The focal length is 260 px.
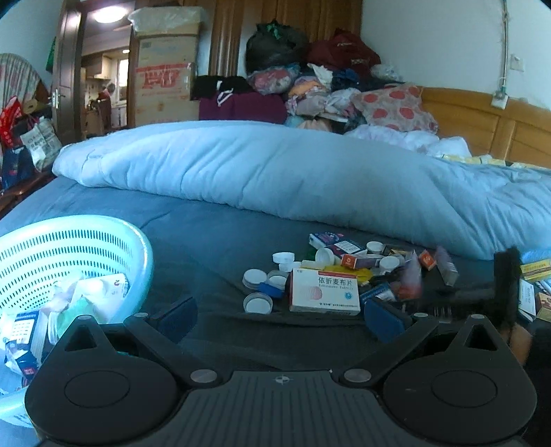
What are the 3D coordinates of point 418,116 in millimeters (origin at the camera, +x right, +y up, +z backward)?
(778, 600, -1192)

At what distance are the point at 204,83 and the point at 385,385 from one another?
6.033ft

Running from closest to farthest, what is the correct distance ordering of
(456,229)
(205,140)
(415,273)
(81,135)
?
(415,273) → (456,229) → (205,140) → (81,135)

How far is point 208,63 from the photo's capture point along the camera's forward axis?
5.686ft

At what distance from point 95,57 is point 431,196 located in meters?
5.983

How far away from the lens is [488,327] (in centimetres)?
6.3

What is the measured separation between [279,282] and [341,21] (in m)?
2.361

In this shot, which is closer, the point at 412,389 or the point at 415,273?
the point at 412,389

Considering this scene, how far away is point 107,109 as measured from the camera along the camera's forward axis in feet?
12.319

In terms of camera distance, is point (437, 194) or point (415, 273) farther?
point (437, 194)

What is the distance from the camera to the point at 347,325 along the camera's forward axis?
1.087 feet

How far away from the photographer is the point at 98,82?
148.12 inches

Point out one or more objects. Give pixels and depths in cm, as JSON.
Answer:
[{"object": "dark blue sheet", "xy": [214, 241], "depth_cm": 51.1}, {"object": "wooden headboard", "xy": [486, 126], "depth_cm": 86.8}, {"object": "rolled pale blue duvet", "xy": [311, 175], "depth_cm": 60.4}, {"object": "light blue slotted basket", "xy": [84, 237], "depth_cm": 32.4}]

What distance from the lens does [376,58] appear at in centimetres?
154.1

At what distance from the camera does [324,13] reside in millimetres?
1664

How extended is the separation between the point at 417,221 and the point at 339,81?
138.4 centimetres

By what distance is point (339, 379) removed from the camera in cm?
5.6

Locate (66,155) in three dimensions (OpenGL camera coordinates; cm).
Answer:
(-89.4, 30.0, -82.2)
